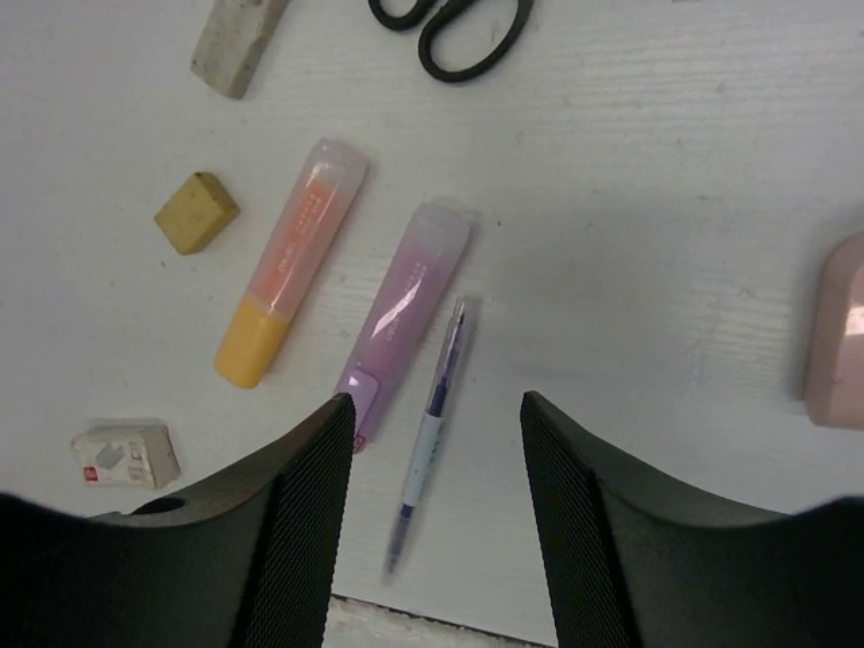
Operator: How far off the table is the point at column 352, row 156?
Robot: 0 cm
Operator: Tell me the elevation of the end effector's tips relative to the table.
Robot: 7 cm
